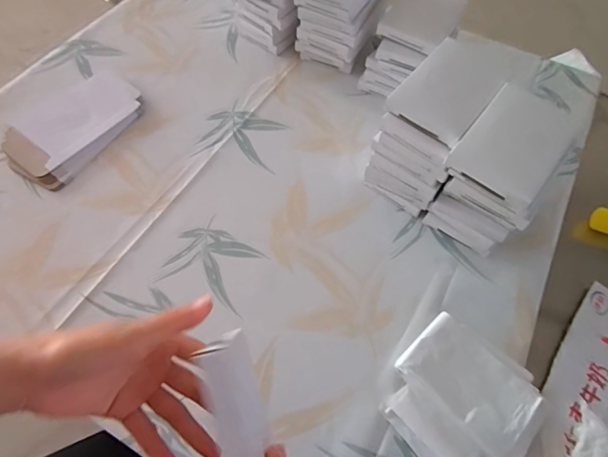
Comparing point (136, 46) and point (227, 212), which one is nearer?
point (227, 212)

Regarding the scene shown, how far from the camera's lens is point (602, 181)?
661 mm

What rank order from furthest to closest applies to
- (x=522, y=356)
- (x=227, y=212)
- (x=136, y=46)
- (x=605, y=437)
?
1. (x=136, y=46)
2. (x=227, y=212)
3. (x=522, y=356)
4. (x=605, y=437)

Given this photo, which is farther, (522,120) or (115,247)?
(115,247)

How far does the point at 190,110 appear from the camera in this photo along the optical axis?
24.31 inches

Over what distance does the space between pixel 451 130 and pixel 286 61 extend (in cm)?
36.3

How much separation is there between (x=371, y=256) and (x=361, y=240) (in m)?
0.024

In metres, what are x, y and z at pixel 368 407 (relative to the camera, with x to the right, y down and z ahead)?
(0.065, 0.180, 0.423)

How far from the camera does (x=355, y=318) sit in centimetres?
47.0

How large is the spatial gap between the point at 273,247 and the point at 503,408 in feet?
0.971

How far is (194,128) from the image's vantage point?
599 mm

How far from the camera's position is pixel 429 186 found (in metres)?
0.473

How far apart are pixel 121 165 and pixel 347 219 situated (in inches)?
12.11

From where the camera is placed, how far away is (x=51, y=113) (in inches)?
23.14

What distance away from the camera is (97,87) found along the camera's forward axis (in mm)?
619

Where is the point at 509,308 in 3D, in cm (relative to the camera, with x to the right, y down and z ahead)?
(23.5, 9.1, 48.0)

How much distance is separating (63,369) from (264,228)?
29.2 centimetres

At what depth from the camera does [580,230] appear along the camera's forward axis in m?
0.581

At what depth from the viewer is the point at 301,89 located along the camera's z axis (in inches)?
25.62

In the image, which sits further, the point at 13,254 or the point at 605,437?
the point at 13,254

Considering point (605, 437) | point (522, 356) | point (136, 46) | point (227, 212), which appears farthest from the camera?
point (136, 46)

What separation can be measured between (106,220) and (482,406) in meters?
0.472

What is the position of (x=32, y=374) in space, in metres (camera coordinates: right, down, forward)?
(-0.166, 0.089, 0.257)
